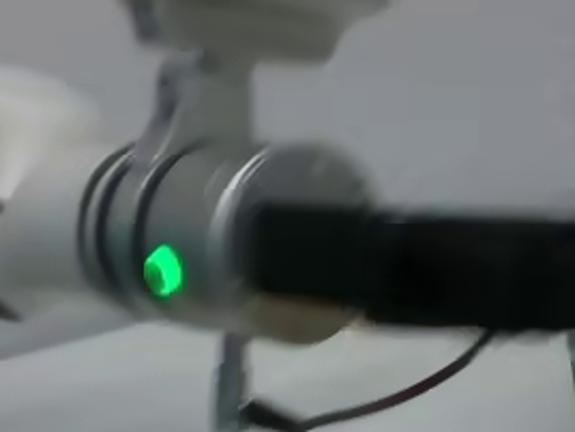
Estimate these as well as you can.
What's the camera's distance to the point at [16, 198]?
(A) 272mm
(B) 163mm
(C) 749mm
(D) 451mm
D
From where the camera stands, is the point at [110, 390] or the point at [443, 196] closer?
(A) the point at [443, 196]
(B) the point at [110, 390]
B
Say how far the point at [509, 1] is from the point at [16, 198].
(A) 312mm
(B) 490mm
B
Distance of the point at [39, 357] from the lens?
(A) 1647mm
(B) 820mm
B
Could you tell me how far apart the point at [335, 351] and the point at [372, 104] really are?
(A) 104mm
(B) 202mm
B
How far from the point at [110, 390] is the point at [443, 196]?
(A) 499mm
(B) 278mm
B
